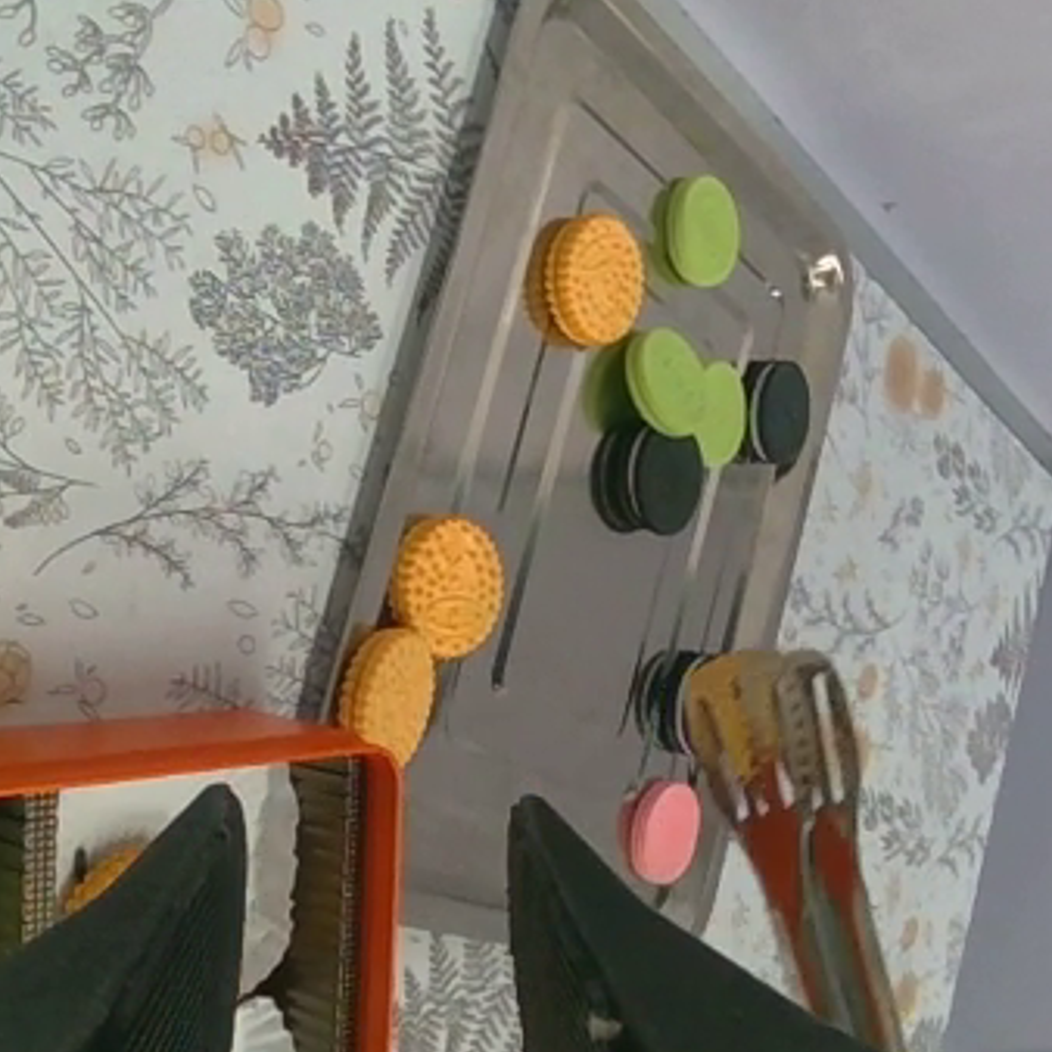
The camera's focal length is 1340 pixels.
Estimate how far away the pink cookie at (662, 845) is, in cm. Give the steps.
True size ≈ 4.5 cm
Opposite edges: (662, 782), (662, 885)
Size in the image = 885 - 782 = 103 px
Depth = focal length · true size / size in the image = 1340 · 4.5 / 103 = 58.5 cm
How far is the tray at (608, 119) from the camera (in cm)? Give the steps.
True size ≈ 35.7 cm
Opposite edges: (479, 937), (695, 74)
Size in the image = √((695 - 479)² + (937 - 74)²) = 890 px
Depth = focal length · true size / size in the image = 1340 · 35.7 / 890 = 53.8 cm
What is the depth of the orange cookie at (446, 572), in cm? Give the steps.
True size ≈ 4.8 cm
Opposite edges: (446, 518), (446, 658)
Size in the image = 658 - 518 = 140 px
Depth = focal length · true size / size in the image = 1340 · 4.8 / 140 = 45.9 cm
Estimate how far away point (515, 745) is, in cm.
51.0
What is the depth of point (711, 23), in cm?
54.9
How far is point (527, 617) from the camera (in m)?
0.506
